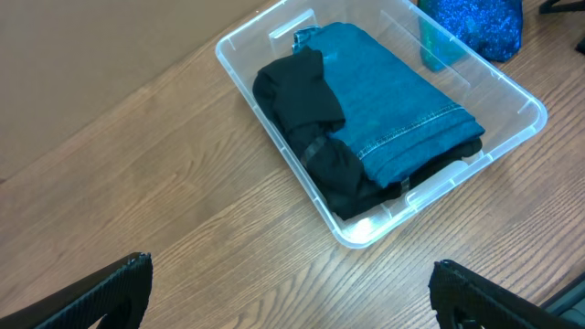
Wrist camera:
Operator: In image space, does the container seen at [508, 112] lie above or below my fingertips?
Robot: In the photo, the container seen at [508, 112] is above the fingertips.
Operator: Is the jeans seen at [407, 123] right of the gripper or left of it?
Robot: Right.
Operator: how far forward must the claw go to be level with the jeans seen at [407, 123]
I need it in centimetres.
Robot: The jeans seen at [407, 123]: 30.5 cm.
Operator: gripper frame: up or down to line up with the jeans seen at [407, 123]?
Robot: To aim directly at the jeans seen at [407, 123], the end effector must shift, in its own frame, down.
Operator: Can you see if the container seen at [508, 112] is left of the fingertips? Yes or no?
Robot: no
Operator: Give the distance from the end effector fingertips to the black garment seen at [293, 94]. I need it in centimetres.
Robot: That's about 34.6 cm.
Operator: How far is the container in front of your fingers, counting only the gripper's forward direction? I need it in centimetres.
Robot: 28.7 cm or so.
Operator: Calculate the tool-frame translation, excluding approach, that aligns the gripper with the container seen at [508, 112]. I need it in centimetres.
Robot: Move 26.7 cm to the right and 3.0 cm down.
